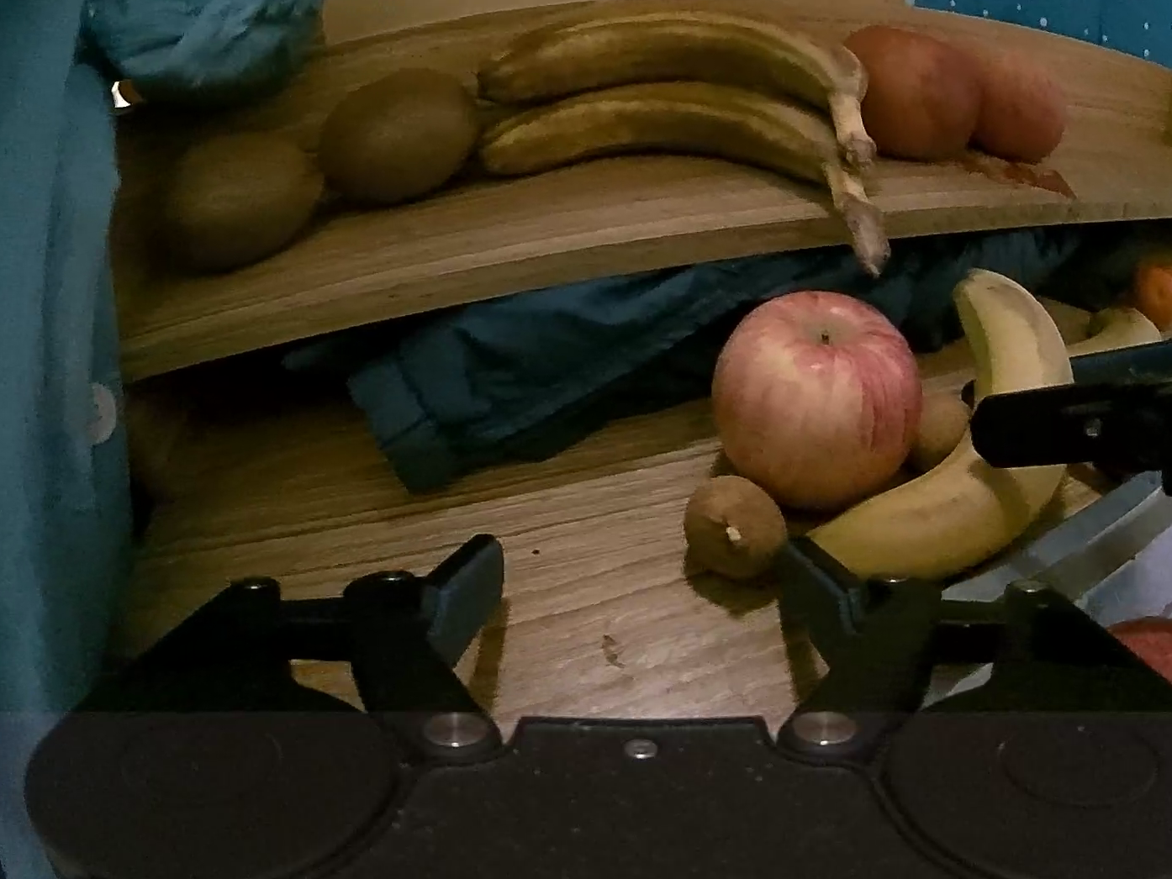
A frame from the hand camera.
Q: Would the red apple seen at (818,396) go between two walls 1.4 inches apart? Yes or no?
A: No
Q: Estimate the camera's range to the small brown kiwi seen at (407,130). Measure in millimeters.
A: Somewhere near 198 millimeters.
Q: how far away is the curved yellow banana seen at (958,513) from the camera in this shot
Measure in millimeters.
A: That's 146 millimeters.
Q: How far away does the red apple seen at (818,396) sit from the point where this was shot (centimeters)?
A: Somewhere near 15.4 centimeters.
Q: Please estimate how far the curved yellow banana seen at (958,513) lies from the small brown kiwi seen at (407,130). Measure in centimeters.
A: It's about 21.2 centimeters.
